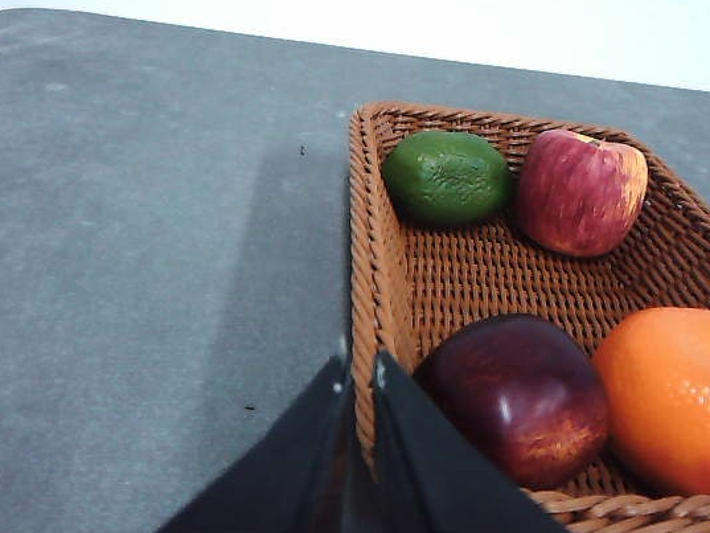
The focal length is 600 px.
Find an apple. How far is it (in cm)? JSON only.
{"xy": [581, 184], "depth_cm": 32.9}
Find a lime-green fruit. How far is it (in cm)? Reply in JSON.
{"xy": [446, 177], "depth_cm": 34.5}
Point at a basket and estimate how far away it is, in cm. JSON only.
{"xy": [422, 281], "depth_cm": 32.7}
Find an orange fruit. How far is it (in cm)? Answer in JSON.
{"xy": [686, 373], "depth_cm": 21.0}
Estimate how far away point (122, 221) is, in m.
0.360
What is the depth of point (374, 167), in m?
0.314
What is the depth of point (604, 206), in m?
0.330
